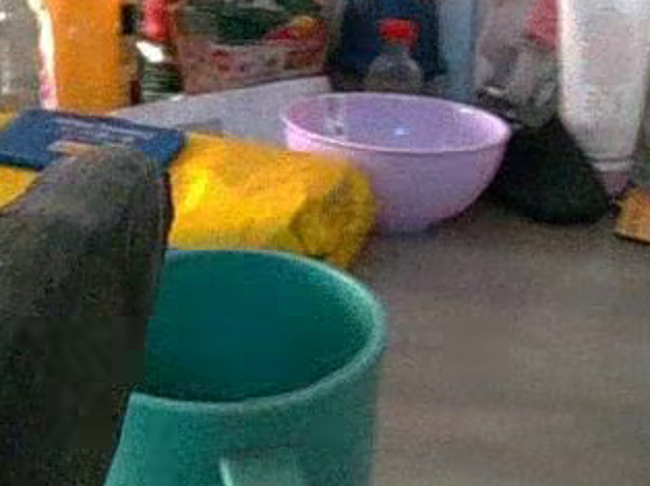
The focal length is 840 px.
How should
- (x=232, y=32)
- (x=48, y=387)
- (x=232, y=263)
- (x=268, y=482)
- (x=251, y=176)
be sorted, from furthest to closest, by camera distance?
1. (x=232, y=32)
2. (x=251, y=176)
3. (x=232, y=263)
4. (x=268, y=482)
5. (x=48, y=387)

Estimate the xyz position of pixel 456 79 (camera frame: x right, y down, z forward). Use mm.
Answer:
(88, -110, 549)

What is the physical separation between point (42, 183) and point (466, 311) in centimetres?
29.2

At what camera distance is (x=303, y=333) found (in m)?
0.25

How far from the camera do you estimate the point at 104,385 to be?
0.272 feet

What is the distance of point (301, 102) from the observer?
49.1 centimetres

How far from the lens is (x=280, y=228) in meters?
0.34

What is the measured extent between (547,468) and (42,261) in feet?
0.76

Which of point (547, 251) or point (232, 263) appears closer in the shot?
point (232, 263)

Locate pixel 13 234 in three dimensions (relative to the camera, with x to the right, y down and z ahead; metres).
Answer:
(-0.027, -0.001, 0.075)

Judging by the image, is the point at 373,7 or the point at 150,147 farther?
the point at 373,7

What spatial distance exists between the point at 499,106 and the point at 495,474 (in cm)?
30.3

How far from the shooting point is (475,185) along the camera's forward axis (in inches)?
18.02

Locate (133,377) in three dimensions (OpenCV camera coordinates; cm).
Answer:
(-2.0, 1.4, 9.3)

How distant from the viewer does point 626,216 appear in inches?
18.31

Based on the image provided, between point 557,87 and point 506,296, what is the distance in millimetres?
183

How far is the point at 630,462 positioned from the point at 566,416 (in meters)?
0.03

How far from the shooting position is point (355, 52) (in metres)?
0.56

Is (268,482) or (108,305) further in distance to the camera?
(268,482)

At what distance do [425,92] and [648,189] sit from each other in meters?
0.16

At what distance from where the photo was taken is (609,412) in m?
0.30

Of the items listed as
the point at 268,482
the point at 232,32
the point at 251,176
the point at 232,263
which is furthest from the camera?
the point at 232,32

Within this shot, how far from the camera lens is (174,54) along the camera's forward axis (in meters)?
0.52
